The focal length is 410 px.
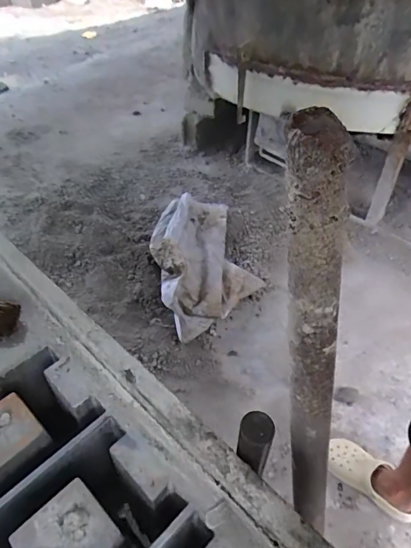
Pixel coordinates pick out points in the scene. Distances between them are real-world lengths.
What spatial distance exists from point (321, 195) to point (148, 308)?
4.254ft

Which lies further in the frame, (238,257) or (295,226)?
(238,257)

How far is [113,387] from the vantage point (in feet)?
1.510

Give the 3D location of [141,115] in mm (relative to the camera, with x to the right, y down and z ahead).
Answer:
(-422, -1050, 2670)

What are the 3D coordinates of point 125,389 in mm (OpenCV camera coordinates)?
(-90, 128, 455)

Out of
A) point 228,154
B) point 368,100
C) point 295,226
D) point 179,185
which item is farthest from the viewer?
point 228,154

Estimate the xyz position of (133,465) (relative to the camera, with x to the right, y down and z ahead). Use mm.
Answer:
(-70, 187, 401)

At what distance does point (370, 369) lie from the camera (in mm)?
1372

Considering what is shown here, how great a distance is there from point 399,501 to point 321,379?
0.862 m

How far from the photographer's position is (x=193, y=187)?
2.017m

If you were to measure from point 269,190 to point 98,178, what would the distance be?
2.914ft

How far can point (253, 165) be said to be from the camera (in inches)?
83.24

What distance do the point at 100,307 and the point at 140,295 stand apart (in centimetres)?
15.6

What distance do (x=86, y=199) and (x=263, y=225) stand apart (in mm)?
853

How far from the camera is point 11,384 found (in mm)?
485

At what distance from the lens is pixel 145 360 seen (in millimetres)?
1383

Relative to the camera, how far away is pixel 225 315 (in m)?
1.494

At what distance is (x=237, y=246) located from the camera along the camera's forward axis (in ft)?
5.618

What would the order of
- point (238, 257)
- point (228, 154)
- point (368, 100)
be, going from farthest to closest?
point (228, 154)
point (238, 257)
point (368, 100)

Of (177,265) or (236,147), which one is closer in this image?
(177,265)

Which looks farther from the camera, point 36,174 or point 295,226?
point 36,174

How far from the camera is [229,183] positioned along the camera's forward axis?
210.7cm

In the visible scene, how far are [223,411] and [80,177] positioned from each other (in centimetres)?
142.4
